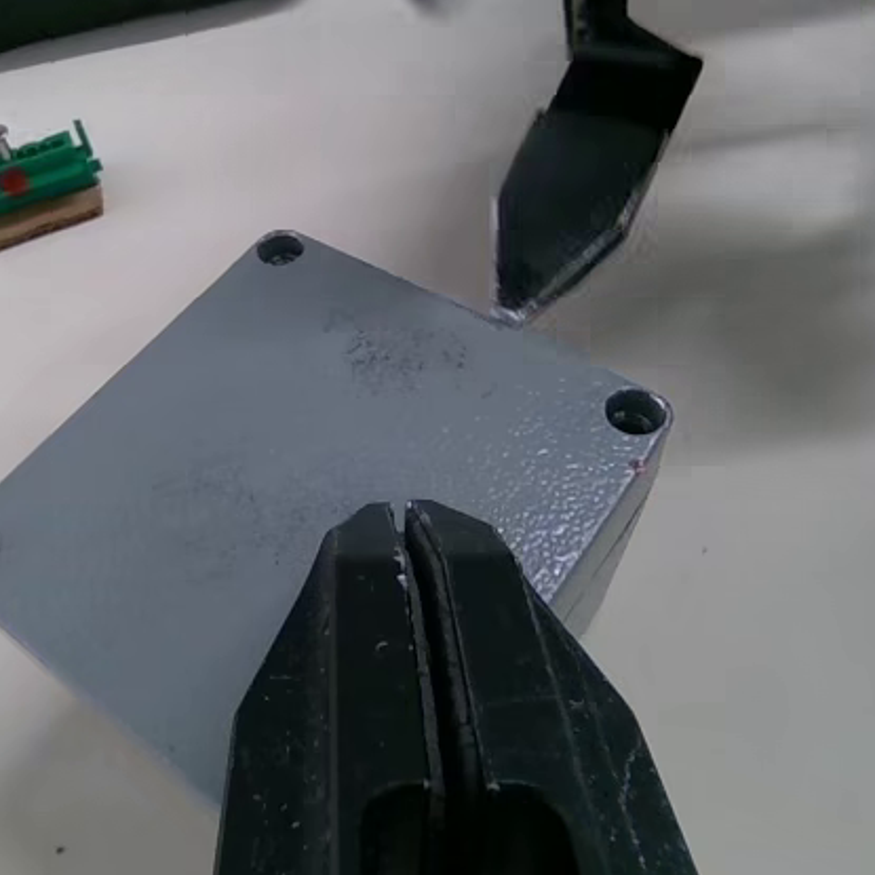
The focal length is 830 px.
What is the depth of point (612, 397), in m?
0.119
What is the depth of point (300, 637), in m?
0.073
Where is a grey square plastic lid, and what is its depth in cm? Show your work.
Location: (144, 551)
Edges: (116, 718), (527, 333)
Apparent size = √((527 - 116)² + (718 - 333)²) = 563 px
Physical size ≈ 8.0 cm
Depth = focal length · physical size / apparent size = 830 · 8.0 / 563 = 11.8 cm
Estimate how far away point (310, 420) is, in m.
0.121
